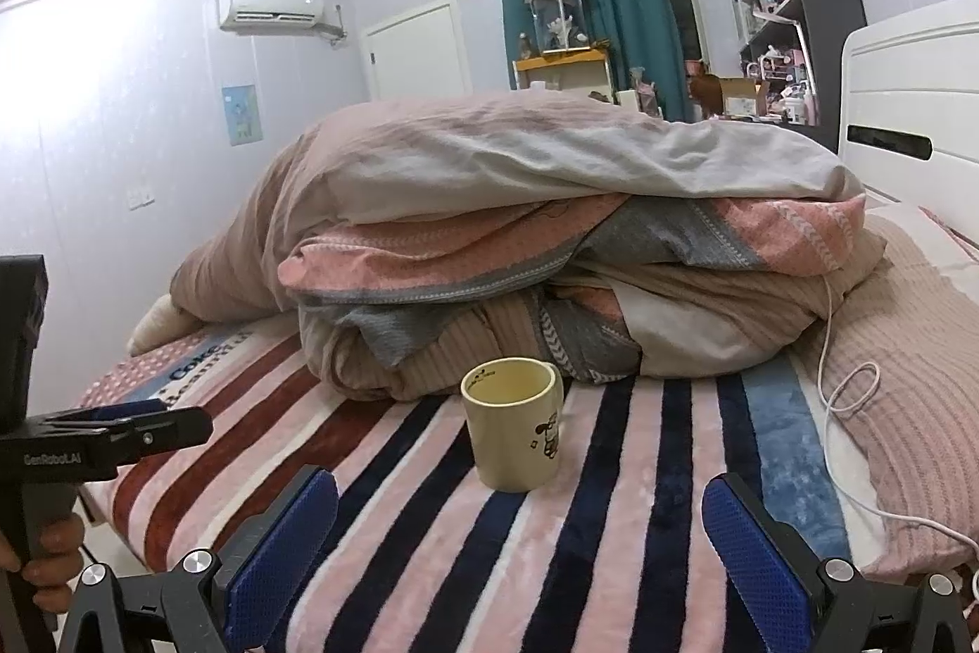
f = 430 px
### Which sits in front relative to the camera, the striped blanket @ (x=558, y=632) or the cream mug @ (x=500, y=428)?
The striped blanket

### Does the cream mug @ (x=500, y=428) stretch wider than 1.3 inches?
Yes

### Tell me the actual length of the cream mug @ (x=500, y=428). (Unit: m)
0.123 metres

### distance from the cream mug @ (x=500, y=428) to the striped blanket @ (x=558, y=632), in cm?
16.6 centimetres

